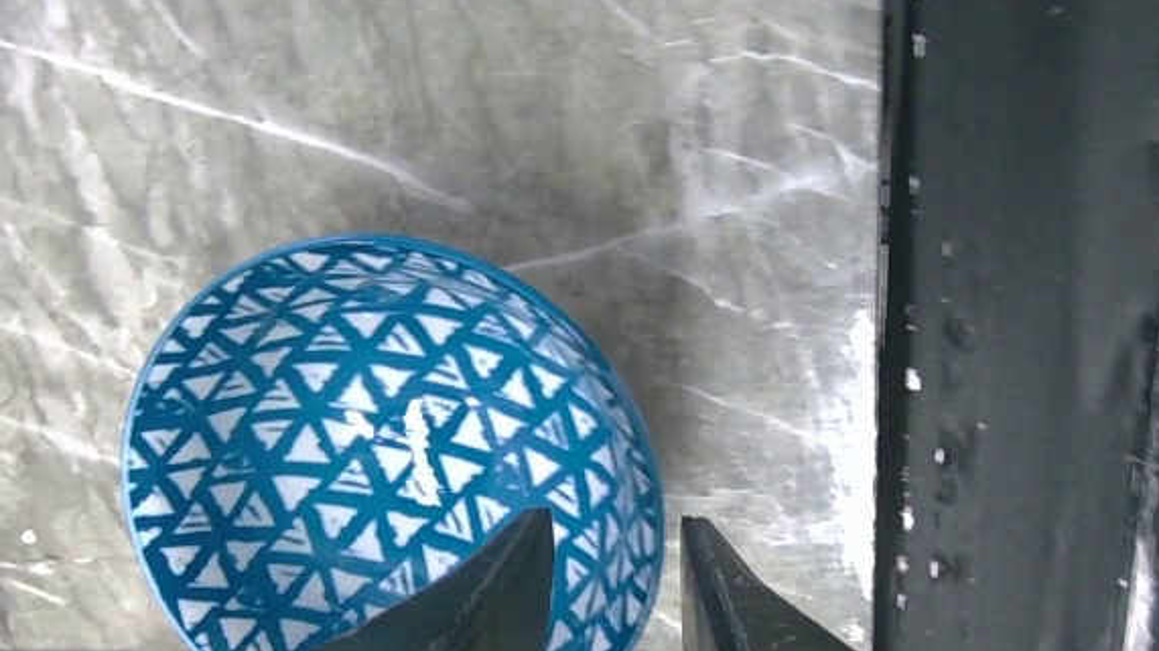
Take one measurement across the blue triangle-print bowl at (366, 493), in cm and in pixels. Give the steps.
Real span ≈ 11.4 cm
Edges: (126, 428), (663, 520)
Apparent span = sqrt((663 - 126)^2 + (520 - 428)^2) = 545 px
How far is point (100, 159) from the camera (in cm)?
20.9
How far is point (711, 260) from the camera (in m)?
0.203
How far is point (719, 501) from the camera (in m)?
0.220
